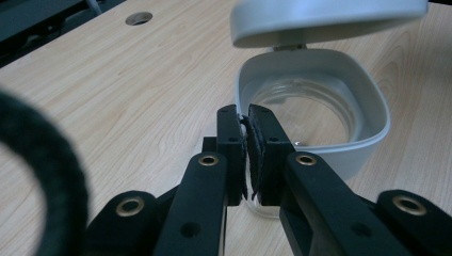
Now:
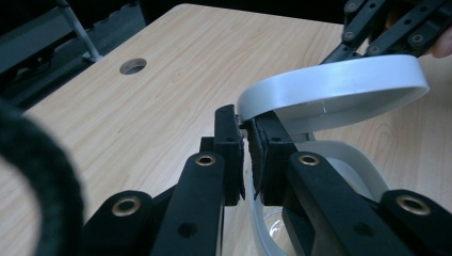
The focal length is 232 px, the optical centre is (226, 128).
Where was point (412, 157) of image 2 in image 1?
[409, 110]
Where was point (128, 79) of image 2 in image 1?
[133, 29]
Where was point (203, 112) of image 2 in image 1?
[203, 61]
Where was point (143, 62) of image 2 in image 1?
[149, 15]
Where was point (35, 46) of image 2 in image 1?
[46, 12]
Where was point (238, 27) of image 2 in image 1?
out of view
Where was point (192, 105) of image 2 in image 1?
[194, 54]
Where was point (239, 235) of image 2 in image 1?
hidden
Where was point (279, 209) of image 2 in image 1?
hidden
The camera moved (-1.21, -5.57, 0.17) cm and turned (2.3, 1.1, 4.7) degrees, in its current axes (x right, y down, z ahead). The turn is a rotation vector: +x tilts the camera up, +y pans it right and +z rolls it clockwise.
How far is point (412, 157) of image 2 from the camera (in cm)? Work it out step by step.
Same point in image 1: (409, 110)
Lens distortion: small
Without the rotation = (409, 110) rotated by (-2.3, -1.1, -4.7) degrees = (400, 105)
Disparity in y = 105 - 157 = -52 px
Pixels from centre = 105 - 128 = -23 px
Depth = (focal length * move down - pixels from centre * move ahead) / disparity = (232 * (-5.57) - (-23) * 0.17) / (-52) = (-1292.24 - (-3.91)) / (-52) = -1288.33 / (-52) = 24.8 cm
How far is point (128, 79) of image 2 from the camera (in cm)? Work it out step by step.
Same point in image 1: (133, 29)
Lens distortion: small
Without the rotation = (133, 29) rotated by (-2.3, -1.1, -4.7) degrees = (122, 47)
Disparity in y = 47 - 79 = -32 px
Pixels from centre = 47 - 128 = -81 px
Depth = (focal length * move down - pixels from centre * move ahead) / disparity = (232 * (-5.57) - (-81) * 0.17) / (-32) = (-1292.24 - (-13.77)) / (-32) = -1278.47 / (-32) = 40.0 cm
